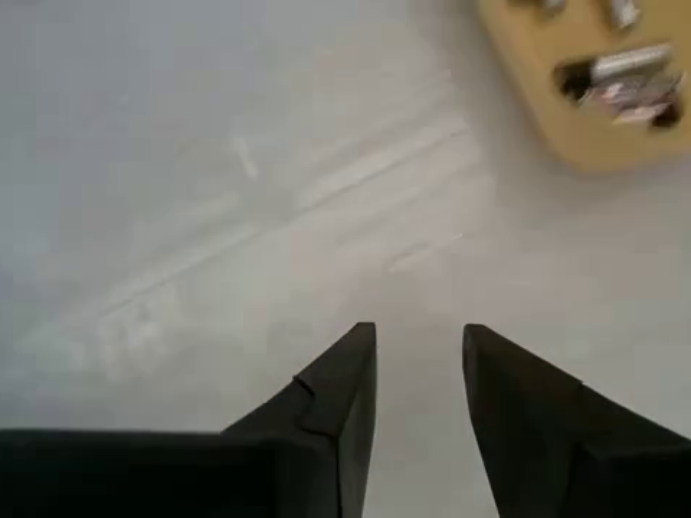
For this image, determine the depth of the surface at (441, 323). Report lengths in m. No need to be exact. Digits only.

0.18

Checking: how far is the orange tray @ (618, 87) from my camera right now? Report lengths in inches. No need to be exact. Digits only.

7

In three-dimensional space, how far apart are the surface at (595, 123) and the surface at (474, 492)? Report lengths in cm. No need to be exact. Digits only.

15

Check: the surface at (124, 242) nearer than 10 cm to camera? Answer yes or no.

No.

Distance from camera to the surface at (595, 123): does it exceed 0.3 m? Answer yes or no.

No.

